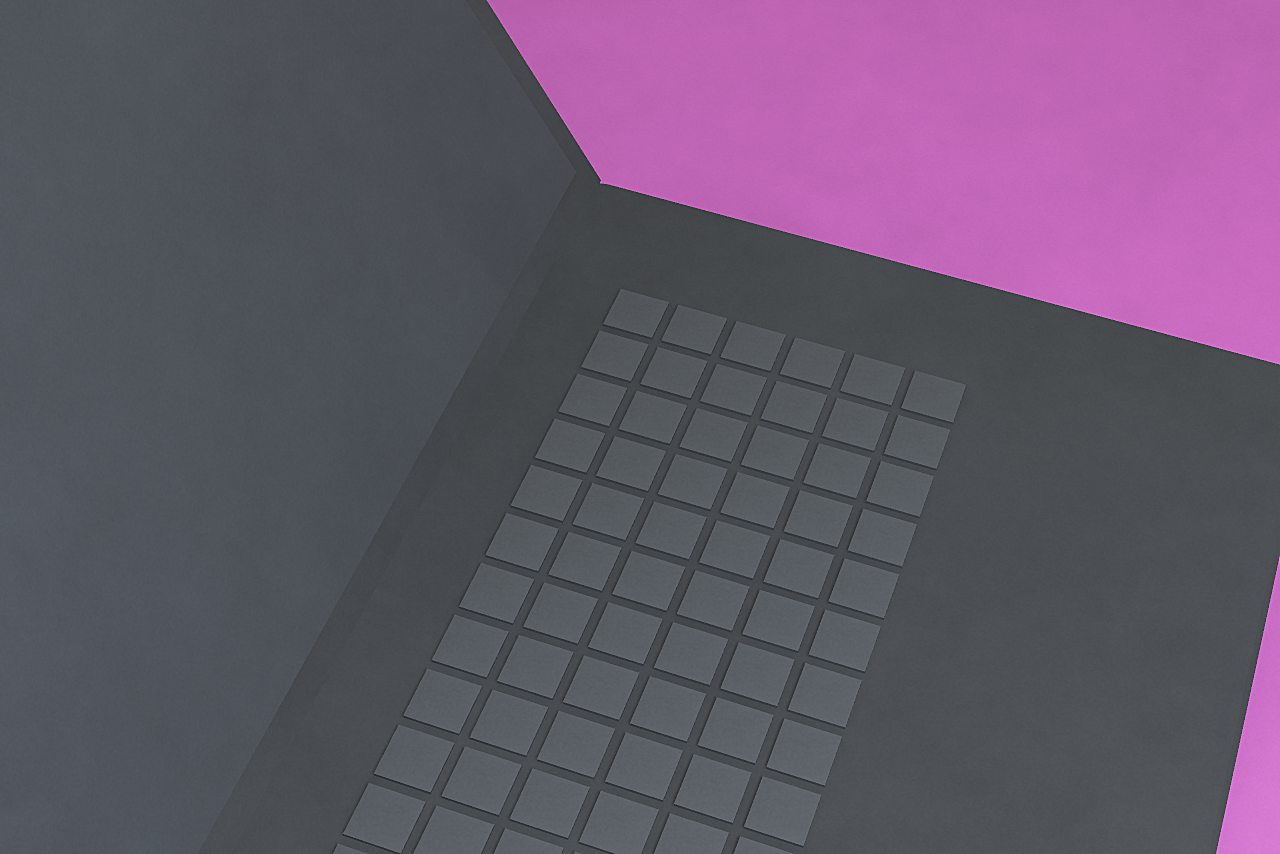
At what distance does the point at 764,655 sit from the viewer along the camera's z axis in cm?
60.2

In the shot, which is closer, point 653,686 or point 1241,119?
point 653,686

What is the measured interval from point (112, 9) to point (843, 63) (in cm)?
30.6

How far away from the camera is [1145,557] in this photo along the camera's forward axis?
0.63 m

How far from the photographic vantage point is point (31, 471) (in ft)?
1.71

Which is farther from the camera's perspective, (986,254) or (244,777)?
(986,254)

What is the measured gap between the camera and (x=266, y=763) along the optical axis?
573 millimetres

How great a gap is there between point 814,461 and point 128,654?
21.1cm

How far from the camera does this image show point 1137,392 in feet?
2.19

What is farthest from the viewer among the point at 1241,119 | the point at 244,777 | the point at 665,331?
the point at 1241,119

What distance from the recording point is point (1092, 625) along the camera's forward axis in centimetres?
61.3

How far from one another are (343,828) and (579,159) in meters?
0.25

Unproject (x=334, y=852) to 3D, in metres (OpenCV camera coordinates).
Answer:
(-0.077, 0.108, 0.560)

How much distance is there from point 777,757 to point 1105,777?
86 millimetres

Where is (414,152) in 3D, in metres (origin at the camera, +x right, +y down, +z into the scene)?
(-0.066, -0.080, 0.648)

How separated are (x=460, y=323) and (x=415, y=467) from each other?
49 millimetres

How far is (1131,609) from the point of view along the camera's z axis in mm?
617

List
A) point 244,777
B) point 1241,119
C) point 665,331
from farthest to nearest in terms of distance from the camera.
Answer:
point 1241,119 → point 665,331 → point 244,777

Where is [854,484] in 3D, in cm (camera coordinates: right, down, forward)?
(6.2, 1.7, 64.2)

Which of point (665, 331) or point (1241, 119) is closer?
point (665, 331)

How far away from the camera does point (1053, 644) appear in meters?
0.61

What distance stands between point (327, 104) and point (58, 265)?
113 mm

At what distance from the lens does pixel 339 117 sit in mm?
622
